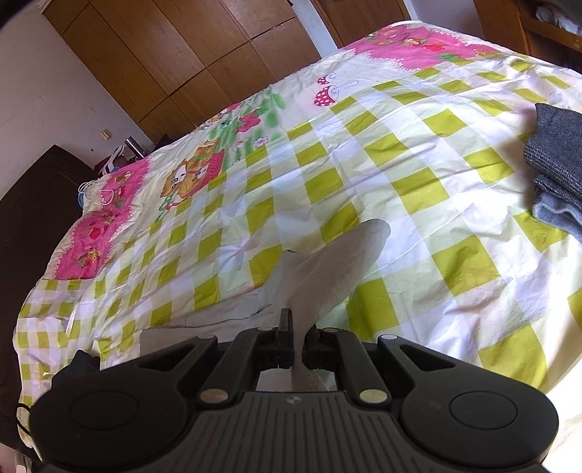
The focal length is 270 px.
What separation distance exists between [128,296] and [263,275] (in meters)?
0.390

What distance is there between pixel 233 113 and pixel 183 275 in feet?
2.765

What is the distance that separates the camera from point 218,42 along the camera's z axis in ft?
5.352

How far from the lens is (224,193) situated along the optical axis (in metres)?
0.560

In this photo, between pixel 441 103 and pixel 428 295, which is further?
pixel 441 103

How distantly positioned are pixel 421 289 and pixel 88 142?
2.206 meters

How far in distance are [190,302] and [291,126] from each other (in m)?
0.454

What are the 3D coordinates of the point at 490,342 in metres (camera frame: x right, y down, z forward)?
(0.164, 0.076, 0.172)

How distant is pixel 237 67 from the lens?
182.8cm

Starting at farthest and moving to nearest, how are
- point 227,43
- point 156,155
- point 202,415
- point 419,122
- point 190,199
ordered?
point 227,43 → point 156,155 → point 190,199 → point 419,122 → point 202,415

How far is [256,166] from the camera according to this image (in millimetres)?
560

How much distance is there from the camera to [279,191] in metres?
0.455

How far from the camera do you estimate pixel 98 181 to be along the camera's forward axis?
1208 mm

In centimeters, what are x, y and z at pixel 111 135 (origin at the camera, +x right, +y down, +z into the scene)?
(-149.4, -95.6, 170.9)

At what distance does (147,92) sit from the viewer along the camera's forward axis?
6.017 feet

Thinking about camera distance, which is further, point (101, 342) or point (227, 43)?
point (227, 43)

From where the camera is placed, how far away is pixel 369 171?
364mm
